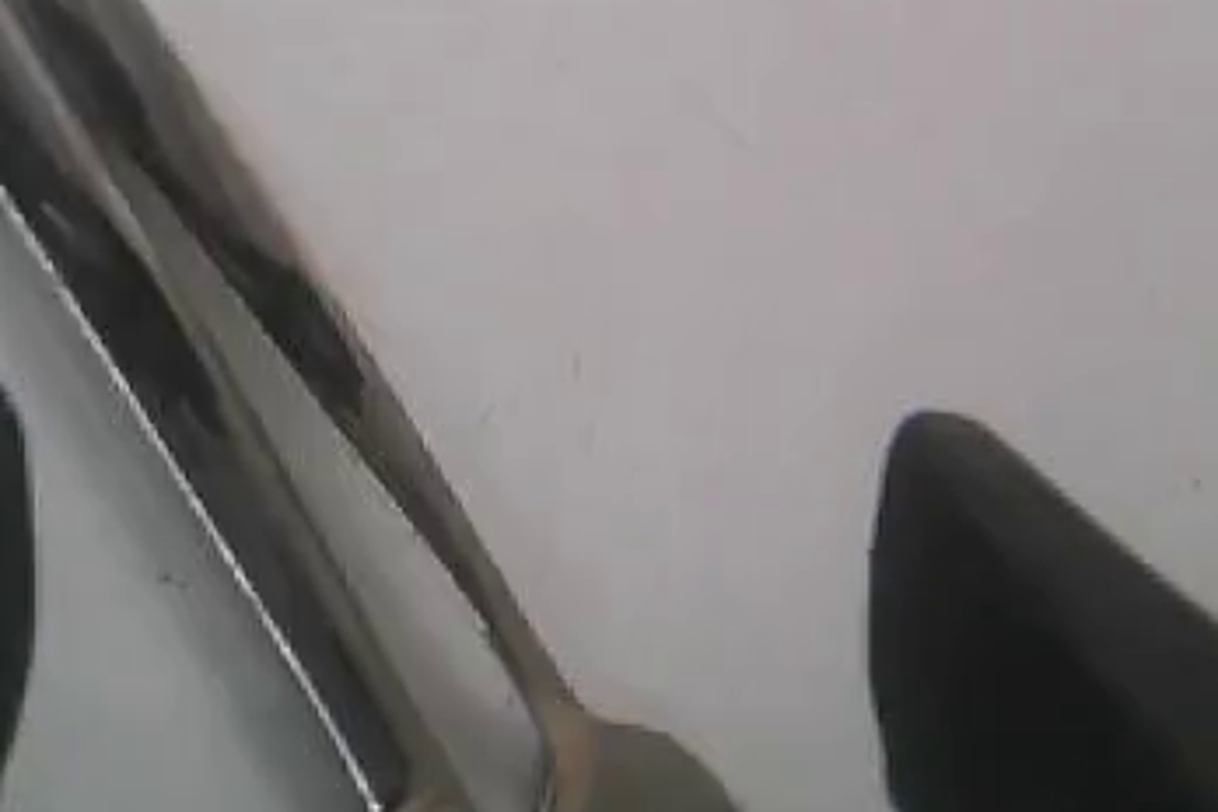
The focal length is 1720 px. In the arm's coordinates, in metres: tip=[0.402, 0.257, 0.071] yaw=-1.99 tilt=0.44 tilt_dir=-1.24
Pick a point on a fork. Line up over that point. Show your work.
Fork: pixel (428, 505)
Where the gripper would land: (290, 428)
Gap right in the picture ≈ 0.017 m
Gap up in the picture ≈ -0.010 m
Picture right, in the arm's axes = (cos(yaw), sin(yaw)) = (cos(-1.99), sin(-1.99)) = (-0.407, -0.913)
Picture up, in the arm's axes = (-sin(yaw), cos(yaw)) = (0.913, -0.407)
Move = gap right × picture right + gap up × picture up = 0.017 × (-0.407, -0.913) + (-0.010) × (0.913, -0.407) = (-0.016, -0.011) m
New position = tip + move = (0.402, 0.257) + (-0.016, -0.011) = (0.386, 0.246) m
Distance to move = √((-0.016)² + (-0.011)²) = 0.019 m
Already lined up (within 0.02 m)? 0.019 < 0.02, so yes
